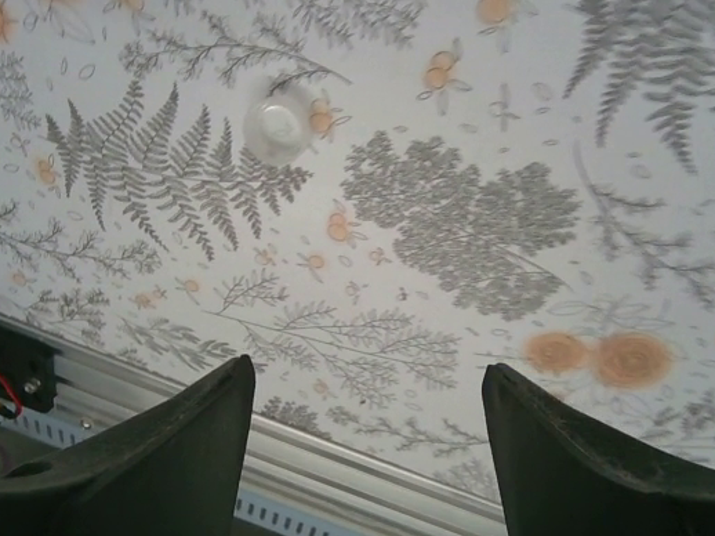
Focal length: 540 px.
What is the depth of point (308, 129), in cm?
27.5
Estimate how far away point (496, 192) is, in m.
0.27
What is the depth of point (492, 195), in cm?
27.2
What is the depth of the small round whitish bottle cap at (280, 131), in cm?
27.0
